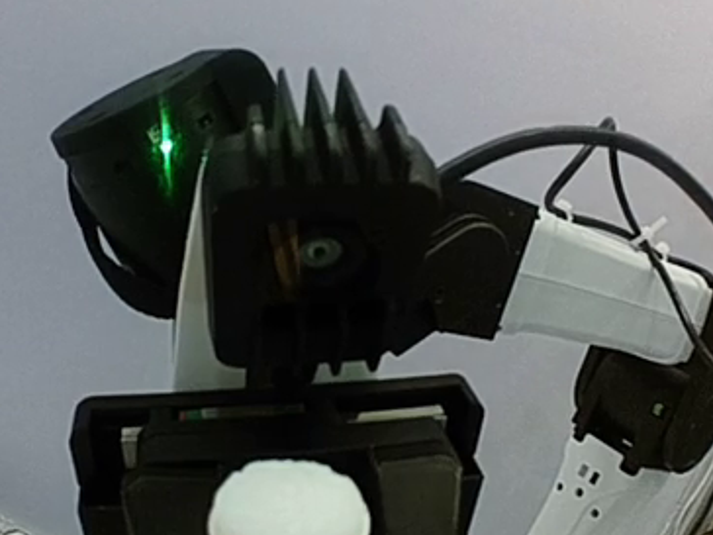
1. Depth of point <38, 61> from the viewer?
(A) 393 millimetres (B) 582 millimetres
(B)
2. how far apart point <596, 243> and point <386, 16>
(A) 376 millimetres (B) 217 millimetres
(A)
3. Find the distance between point <0, 430> and the camera.
(A) 623 millimetres (B) 309 millimetres
(A)
4. Compare the depth of point <437, 261> and point <525, 53>. Which is farther?
(A) point <437, 261> (B) point <525, 53>
(B)
5. I want to know how far point <386, 16> is from the camera.
(A) 867 millimetres (B) 394 millimetres (C) 585 millimetres (D) 1287 millimetres
(C)
